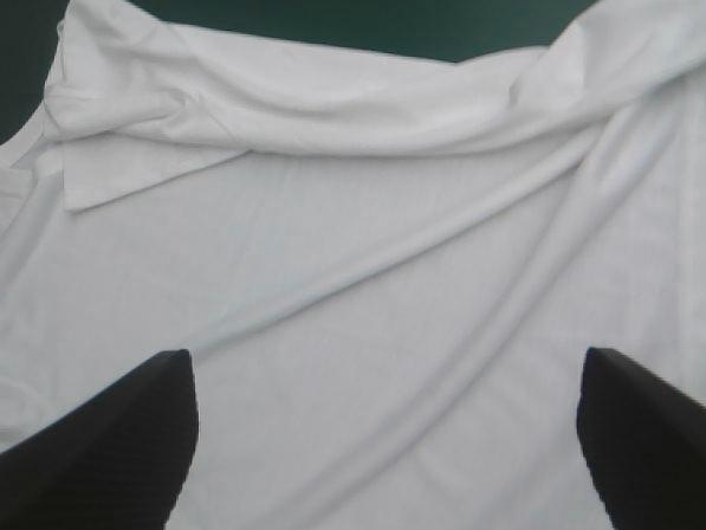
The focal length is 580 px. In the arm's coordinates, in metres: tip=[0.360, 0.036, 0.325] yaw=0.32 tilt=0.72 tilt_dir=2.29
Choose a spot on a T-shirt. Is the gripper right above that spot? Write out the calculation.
T-shirt: at (387, 246)
Where the gripper would land: (509, 407)
Error right in the picture ≈ -0.071 m
Error up in the picture ≈ 0.099 m
Picture right, in the arm's axes = (cos(yaw), sin(yaw)) = (cos(0.32), sin(0.32)) = (0.949, 0.315)
Picture up, in the arm's axes = (-sin(yaw), cos(yaw)) = (-0.315, 0.949)
Move = error right × picture right + error up × picture up = -0.071 × (0.949, 0.315) + 0.099 × (-0.315, 0.949) = (-0.099, 0.072) m
Goal = tip + move = (0.360, 0.036) + (-0.099, 0.072) = (0.261, 0.108) m
Length of the move = √((-0.099)² + 0.072²) = 0.122 m
Lined up (within 0.02 m)? 0.122 ≥ 0.02, so no
